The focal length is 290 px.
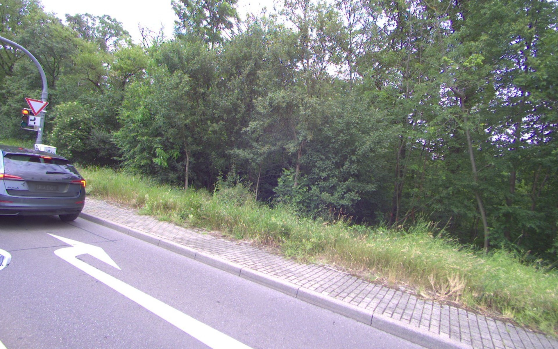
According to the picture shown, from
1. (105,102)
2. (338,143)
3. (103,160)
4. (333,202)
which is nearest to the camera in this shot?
(333,202)

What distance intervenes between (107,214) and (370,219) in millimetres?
10528

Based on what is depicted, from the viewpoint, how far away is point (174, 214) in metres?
7.51

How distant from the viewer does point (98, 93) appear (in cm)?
1886

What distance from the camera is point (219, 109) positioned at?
1367cm

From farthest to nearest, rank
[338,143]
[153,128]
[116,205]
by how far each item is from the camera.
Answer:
[153,128] → [338,143] → [116,205]

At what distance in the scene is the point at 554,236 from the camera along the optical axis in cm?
1029

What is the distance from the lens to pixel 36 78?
19.3 metres

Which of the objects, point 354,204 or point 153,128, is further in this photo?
point 153,128

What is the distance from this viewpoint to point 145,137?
14.2 meters

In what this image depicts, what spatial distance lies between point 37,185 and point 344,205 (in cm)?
838

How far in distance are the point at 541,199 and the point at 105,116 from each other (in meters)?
22.7

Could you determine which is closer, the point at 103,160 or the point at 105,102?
the point at 105,102

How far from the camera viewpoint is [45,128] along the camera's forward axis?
20.0 m

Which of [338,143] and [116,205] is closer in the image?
[116,205]

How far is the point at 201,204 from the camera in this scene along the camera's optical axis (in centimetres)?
723

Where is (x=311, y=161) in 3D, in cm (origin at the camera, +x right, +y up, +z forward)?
(115, 74, 1056)

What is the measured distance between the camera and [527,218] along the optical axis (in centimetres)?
922

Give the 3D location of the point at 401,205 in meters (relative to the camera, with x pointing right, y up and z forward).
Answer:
(6.30, -1.16, 14.87)

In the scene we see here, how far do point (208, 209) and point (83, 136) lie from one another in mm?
15506

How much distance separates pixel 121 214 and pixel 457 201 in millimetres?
11143

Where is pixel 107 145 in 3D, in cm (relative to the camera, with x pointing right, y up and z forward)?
(-1086, 220, 1800)

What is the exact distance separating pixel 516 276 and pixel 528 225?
8537mm
